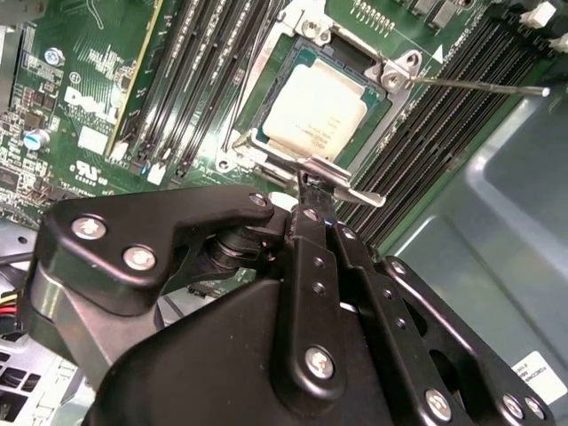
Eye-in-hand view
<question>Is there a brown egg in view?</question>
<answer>No.</answer>
